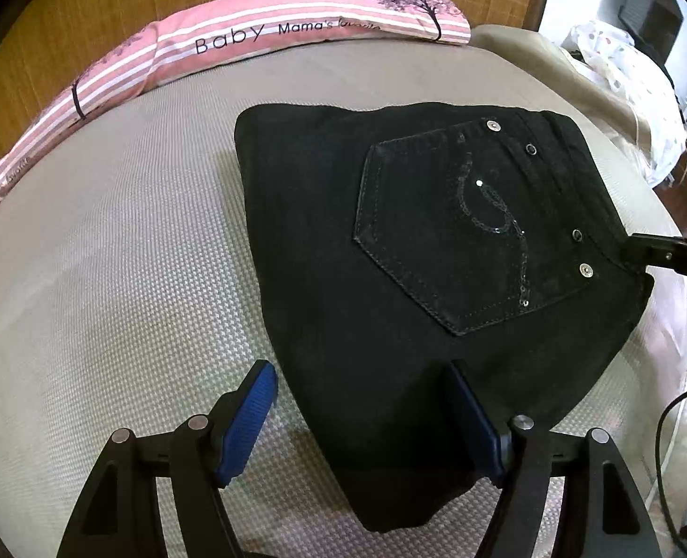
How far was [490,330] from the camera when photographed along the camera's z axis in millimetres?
110

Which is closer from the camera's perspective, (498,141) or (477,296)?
(477,296)

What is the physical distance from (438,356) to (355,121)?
0.136 meters

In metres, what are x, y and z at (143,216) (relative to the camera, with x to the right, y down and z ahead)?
(-0.141, -0.045, 0.166)

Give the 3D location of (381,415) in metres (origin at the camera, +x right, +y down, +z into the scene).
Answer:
(0.013, 0.049, 0.095)

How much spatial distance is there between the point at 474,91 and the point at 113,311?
1.372ft

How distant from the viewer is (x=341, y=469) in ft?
0.297

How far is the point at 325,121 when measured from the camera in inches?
5.97

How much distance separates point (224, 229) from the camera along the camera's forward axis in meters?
0.162

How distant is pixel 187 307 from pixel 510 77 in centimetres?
55.2

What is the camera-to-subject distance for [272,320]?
0.114 m

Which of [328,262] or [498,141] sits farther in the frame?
[498,141]

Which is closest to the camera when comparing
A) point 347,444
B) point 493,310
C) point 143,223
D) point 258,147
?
point 347,444

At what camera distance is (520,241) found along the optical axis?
0.129 meters

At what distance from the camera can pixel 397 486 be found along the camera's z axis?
8.6 cm

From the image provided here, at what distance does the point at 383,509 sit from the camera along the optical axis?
0.273ft

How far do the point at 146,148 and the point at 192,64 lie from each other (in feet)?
0.581

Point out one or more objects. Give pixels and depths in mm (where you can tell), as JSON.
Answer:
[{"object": "black denim pants", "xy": [403, 261], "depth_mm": 120}, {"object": "sequinned back pocket", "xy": [455, 223], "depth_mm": 131}, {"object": "long pink striped pillow", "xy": [262, 40]}, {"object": "grey-beige woven bed cover", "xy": [121, 261], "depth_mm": 149}]
